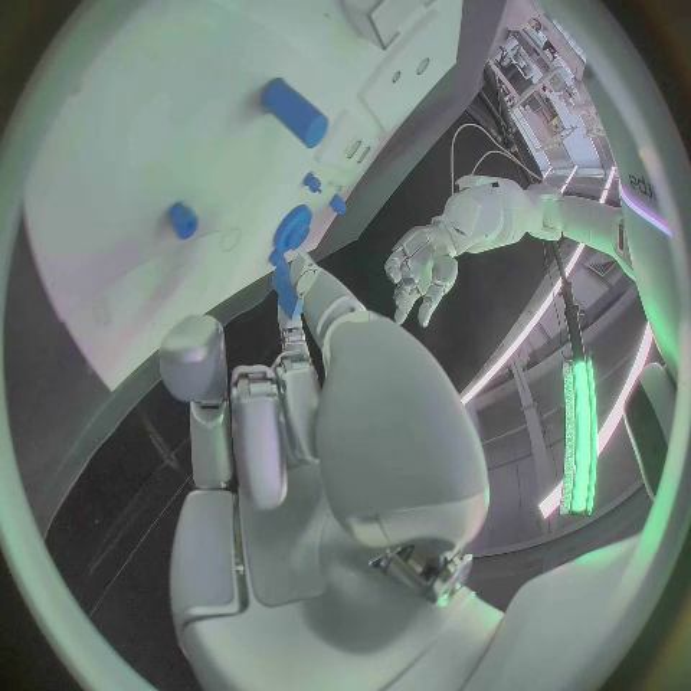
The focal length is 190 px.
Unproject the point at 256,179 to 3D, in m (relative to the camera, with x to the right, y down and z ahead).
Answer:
(-0.062, -0.102, 0.120)

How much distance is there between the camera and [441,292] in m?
0.238

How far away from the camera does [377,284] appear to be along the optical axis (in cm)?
100.5

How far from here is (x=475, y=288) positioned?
0.958 m

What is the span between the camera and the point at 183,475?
0.471 m

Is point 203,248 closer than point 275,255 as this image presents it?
Yes

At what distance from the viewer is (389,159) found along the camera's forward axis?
1.040 ft

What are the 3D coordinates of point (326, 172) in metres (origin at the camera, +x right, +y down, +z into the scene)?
(-0.015, -0.169, 0.199)

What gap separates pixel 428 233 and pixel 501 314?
46.28 inches

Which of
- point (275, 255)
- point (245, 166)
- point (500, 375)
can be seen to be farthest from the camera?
point (500, 375)

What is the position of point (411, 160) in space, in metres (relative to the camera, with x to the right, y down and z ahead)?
(0.209, -0.428, 0.439)

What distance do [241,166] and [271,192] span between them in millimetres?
57

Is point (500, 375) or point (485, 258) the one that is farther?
point (500, 375)

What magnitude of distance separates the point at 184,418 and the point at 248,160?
706 millimetres

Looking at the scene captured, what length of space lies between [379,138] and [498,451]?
312.9 cm

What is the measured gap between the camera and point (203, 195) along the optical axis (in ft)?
0.292

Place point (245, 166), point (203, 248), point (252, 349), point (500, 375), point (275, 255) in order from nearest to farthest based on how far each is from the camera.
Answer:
point (245, 166)
point (203, 248)
point (275, 255)
point (252, 349)
point (500, 375)

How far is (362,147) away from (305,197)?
9.0cm

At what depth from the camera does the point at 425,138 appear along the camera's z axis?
359 millimetres

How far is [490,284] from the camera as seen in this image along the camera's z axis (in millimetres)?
939

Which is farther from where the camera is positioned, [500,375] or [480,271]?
[500,375]

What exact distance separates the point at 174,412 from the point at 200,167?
705 mm

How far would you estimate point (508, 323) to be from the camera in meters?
0.995
